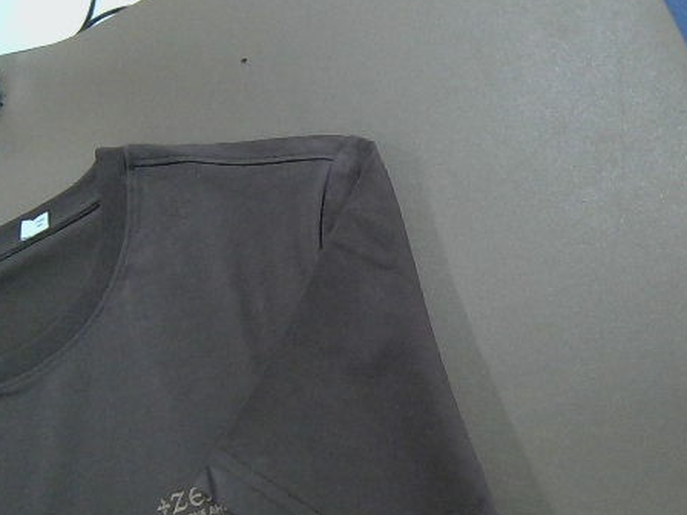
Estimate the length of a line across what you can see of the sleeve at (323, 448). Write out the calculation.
Actual size ≈ 13.1 cm
Edges: (202, 488), (456, 406)
Size in pixels = √((456 − 202)² + (488 − 406)²) = 267 px
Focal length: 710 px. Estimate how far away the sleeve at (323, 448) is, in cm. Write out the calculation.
Depth = focal length × actual size / size in pixels = 710 × 13.1 / 267 = 34.8 cm
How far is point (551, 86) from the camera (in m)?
0.35
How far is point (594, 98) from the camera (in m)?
0.34
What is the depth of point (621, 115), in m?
0.33
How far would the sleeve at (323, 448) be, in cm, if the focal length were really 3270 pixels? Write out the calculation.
Depth = focal length × actual size / size in pixels = 3270 × 13.1 / 267 = 160.4 cm
